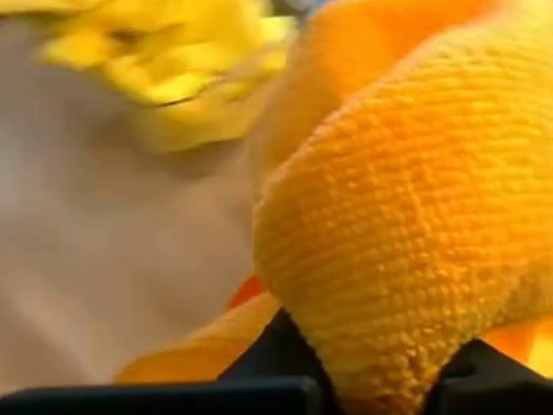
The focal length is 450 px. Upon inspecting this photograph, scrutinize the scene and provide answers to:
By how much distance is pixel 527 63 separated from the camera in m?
0.08

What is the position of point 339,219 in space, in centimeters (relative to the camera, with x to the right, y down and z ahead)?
(1.0, 0.2, 7.0)

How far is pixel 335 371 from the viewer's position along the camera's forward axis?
0.219 feet

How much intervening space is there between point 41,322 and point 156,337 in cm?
7.9

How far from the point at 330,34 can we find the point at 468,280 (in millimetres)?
59

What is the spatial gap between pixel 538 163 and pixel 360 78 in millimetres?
38

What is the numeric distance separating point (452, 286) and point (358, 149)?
25 millimetres

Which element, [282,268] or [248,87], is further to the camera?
[248,87]

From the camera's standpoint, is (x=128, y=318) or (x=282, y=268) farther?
(x=128, y=318)

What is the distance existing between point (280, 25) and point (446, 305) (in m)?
0.28

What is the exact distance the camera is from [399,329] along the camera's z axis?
0.212ft

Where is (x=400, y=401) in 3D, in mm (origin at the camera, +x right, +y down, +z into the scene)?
(18, 28, 64)

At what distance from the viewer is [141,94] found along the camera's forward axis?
0.27 metres

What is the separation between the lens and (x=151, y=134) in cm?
34.3

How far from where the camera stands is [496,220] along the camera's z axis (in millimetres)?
70

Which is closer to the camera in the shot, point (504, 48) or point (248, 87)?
point (504, 48)

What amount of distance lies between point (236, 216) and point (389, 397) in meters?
0.30

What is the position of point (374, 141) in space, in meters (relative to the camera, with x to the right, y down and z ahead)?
(0.016, -0.010, 0.071)

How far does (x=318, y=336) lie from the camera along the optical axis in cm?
6.8

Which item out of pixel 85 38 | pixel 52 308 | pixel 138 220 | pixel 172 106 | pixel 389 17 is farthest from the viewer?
pixel 138 220

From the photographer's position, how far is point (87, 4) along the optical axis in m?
0.30

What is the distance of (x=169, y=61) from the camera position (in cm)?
31.4

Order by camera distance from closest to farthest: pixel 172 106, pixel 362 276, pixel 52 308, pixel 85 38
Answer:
1. pixel 362 276
2. pixel 172 106
3. pixel 85 38
4. pixel 52 308
